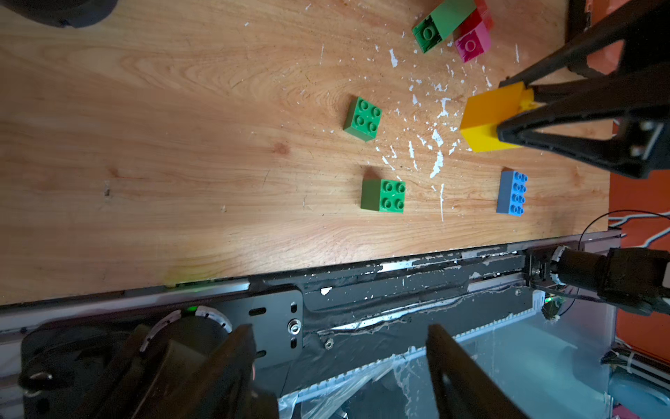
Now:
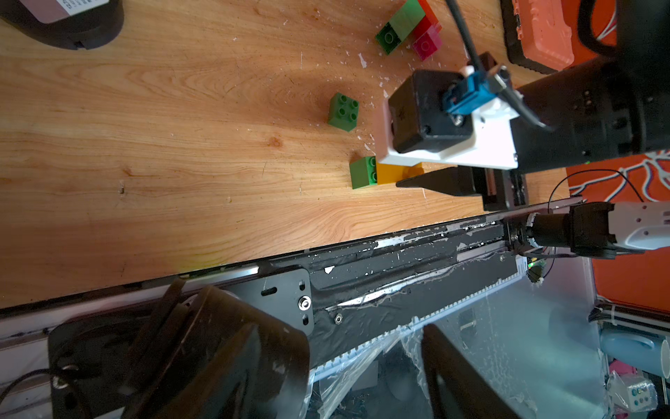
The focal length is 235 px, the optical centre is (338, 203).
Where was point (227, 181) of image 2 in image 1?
[224, 189]
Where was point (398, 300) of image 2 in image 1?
[396, 328]
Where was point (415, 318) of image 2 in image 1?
[411, 348]
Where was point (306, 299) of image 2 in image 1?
[296, 322]
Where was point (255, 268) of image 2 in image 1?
[246, 284]
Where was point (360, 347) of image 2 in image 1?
[349, 373]
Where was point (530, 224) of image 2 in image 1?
[556, 259]
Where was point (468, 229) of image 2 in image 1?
[485, 258]
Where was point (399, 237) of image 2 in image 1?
[407, 261]
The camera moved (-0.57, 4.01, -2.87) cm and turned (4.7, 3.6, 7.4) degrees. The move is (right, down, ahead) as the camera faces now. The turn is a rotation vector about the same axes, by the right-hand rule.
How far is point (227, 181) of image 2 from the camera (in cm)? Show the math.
In image 1: (224, 189)
Lens distortion: small
Without the rotation = (224, 189) rotated by (-4.7, -3.6, -7.4) degrees = (205, 224)
Disparity in y = 224 - 181 = 43 px
Pixels from centre = 224 - 203 = 21 px
Depth = (focal length * move down - pixels from centre * move ahead) / disparity = (235 * 4.01 - 21 * (-2.87)) / 43 = (942.35 - (-60.27)) / 43 = 1002.62 / 43 = 23.3 cm
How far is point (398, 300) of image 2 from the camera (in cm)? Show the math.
In image 1: (396, 328)
Lens distortion: small, but non-square pixels can throw off triangulation
Depth ≈ 31.8 cm
